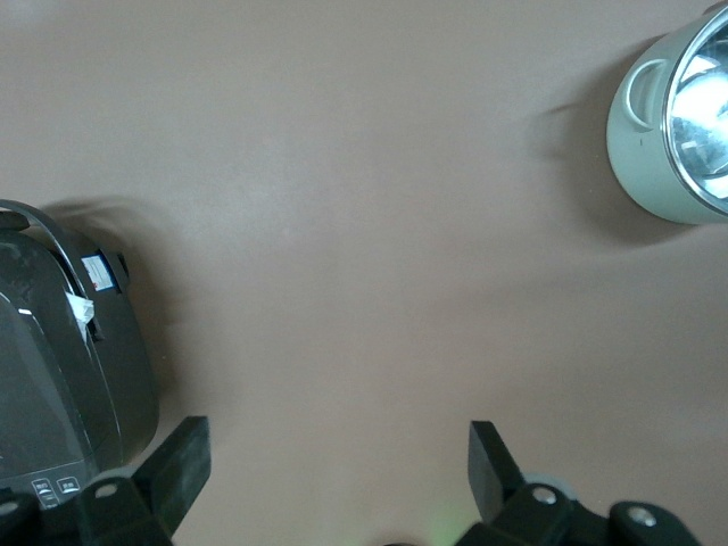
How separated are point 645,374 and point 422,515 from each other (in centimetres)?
39.7

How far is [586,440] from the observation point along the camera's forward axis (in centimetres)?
65.7

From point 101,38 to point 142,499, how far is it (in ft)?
2.27

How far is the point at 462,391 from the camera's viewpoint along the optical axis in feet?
2.14

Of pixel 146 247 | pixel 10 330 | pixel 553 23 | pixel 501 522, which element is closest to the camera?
pixel 501 522

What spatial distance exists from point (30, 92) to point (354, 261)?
50.7 centimetres

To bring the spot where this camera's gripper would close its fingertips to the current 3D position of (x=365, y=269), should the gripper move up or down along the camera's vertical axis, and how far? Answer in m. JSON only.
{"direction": "up", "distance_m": 0.075}

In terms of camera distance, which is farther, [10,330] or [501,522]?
[10,330]

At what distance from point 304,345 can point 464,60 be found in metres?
0.45

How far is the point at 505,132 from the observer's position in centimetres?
59.9

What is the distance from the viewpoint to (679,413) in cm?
64.6

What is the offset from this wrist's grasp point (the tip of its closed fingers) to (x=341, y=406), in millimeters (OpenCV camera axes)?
(-28, 131, 499)

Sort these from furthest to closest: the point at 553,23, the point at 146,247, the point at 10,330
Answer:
the point at 146,247
the point at 553,23
the point at 10,330

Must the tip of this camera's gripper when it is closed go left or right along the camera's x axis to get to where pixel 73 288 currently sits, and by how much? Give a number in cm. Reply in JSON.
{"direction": "left", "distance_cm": 32.9}

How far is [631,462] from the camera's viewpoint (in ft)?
2.16

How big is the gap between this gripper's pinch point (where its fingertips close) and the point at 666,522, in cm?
10.3

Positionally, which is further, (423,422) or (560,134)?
(423,422)

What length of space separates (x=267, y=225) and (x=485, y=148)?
321 mm

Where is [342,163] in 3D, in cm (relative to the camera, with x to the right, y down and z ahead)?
(-3.4, -15.9, 61.1)

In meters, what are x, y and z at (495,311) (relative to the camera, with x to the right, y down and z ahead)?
(0.184, 0.048, 0.635)

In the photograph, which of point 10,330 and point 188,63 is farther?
point 188,63

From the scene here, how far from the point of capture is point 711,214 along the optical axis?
1.604 ft

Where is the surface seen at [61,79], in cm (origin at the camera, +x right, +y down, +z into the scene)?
(-42.3, -27.5, 60.5)

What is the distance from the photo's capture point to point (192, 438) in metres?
0.14

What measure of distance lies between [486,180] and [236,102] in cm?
36.1

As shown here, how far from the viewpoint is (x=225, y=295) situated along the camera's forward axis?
25.35 inches

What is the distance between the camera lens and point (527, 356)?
0.64 meters
